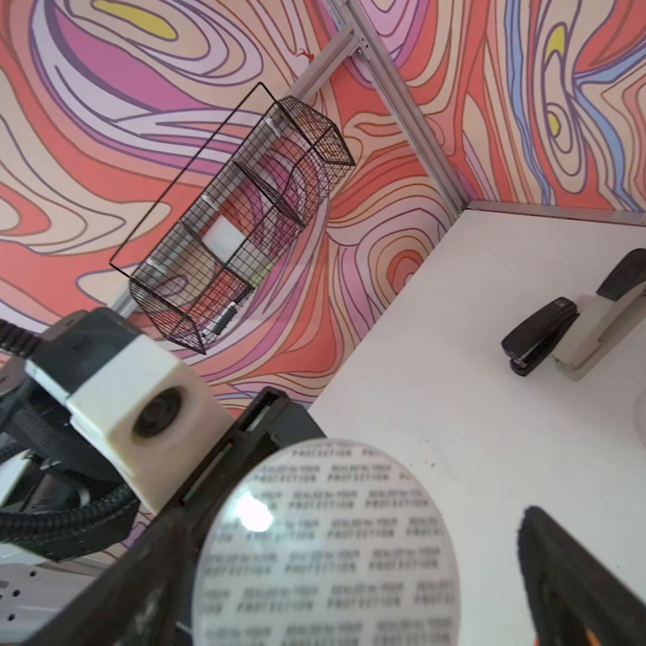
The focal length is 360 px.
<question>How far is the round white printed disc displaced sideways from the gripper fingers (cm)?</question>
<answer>Left: 0.7 centimetres.</answer>
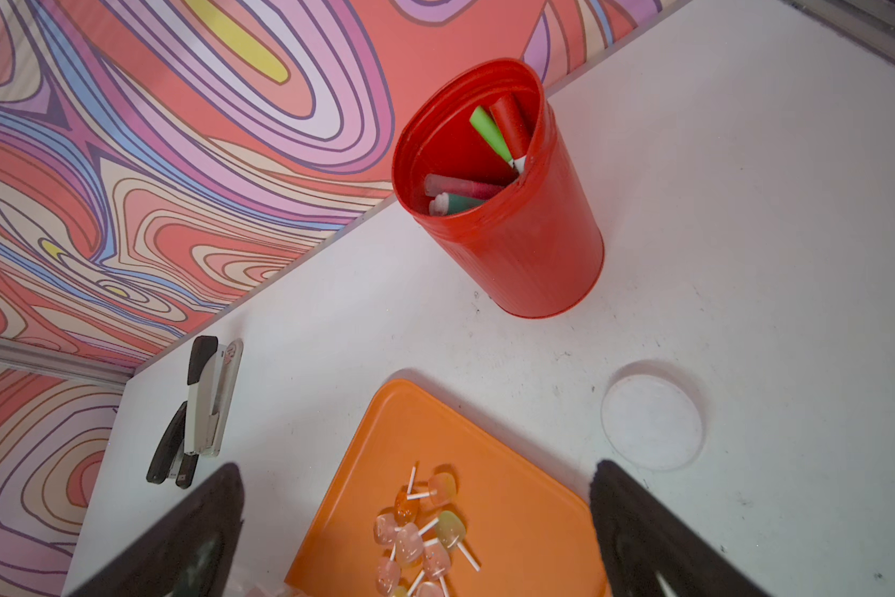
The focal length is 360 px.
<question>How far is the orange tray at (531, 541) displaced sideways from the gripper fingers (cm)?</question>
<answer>Right: 7.4 centimetres.</answer>
